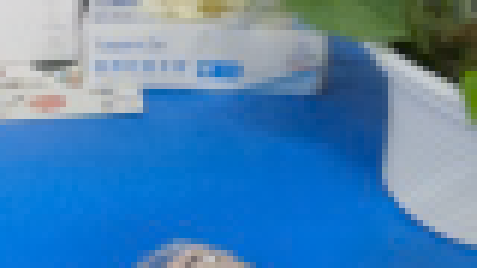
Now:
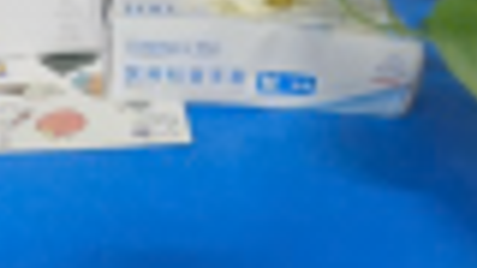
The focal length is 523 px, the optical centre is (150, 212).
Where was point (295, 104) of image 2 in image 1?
[227, 86]
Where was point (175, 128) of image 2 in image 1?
[133, 103]
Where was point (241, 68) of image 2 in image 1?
[183, 58]
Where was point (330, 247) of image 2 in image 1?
[246, 171]
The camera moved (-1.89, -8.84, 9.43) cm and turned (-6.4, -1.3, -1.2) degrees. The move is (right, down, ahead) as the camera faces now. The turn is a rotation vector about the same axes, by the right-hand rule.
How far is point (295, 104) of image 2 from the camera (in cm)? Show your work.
Same point in image 1: (227, 86)
Lens distortion: too large to triangulate
Depth ≈ 36.4 cm
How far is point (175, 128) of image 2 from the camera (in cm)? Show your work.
Same point in image 1: (133, 103)
Lens distortion: small
With the camera's turn undone = (133, 103) rotated by (6.4, 1.3, 1.2) degrees = (148, 40)
Shift in y = 40 - 128 = -88 px
Pixels from centre = 40 - 212 = -172 px
Depth = (focal length × move down - pixels from centre × move ahead) / shift = (523 × (-8.84) - (-172) × 9.43) / (-88) = (-4623.32 - (-1621.96)) / (-88) = -3001.36 / (-88) = 34.1 cm
